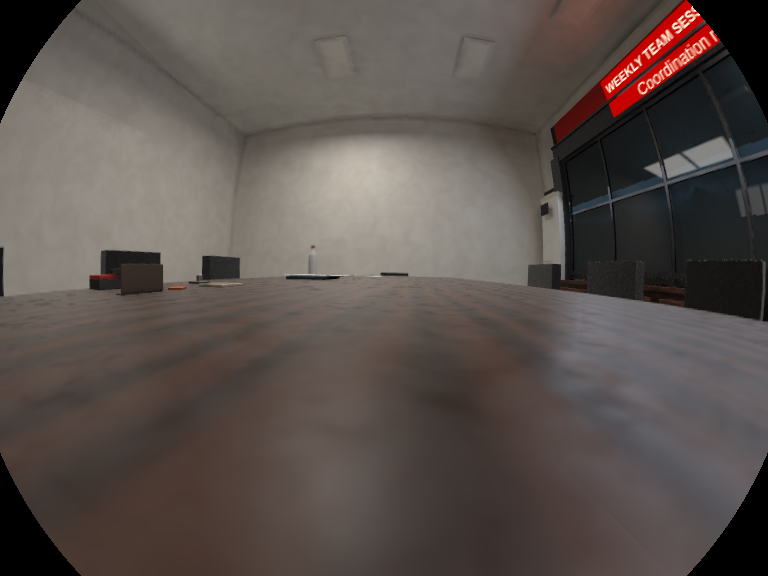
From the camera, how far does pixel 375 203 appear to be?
4.436 metres

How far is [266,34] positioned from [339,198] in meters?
3.206

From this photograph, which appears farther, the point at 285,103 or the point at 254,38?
the point at 285,103

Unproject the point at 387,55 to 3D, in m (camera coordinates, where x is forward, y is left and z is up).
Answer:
(2.543, -0.051, 3.360)

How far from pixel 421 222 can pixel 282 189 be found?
2.847 meters

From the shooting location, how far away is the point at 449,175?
430.3cm

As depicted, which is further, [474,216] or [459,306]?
[474,216]

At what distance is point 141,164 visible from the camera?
2085 mm

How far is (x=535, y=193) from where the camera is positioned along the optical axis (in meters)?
4.188

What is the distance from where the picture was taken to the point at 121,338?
105mm

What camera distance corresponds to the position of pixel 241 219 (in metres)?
4.644

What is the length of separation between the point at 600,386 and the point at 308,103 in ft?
17.300

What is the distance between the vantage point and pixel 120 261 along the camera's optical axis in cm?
108.3

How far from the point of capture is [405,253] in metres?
4.455

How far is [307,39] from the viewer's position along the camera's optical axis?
2.100m

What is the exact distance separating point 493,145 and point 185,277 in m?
6.300

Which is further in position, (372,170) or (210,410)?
(372,170)

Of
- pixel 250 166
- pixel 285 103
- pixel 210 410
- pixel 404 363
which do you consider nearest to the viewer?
pixel 210 410

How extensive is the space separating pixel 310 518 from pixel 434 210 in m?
4.667

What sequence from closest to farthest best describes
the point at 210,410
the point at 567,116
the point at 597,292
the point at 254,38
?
the point at 210,410 → the point at 597,292 → the point at 254,38 → the point at 567,116

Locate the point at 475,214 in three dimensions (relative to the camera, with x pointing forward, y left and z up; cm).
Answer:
(431.7, -169.2, 135.9)

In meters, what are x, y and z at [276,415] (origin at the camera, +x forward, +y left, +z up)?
(0.069, 0.035, -0.041)

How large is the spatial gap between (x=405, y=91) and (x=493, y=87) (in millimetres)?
1524
